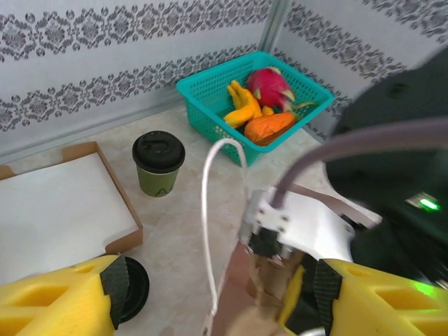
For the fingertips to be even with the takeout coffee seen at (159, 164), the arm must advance 33 centimetres.
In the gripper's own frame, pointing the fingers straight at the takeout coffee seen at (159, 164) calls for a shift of 10 centimetres to the left and 11 centimetres down.
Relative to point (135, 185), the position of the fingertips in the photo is lower.
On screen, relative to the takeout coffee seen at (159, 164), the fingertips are lower.
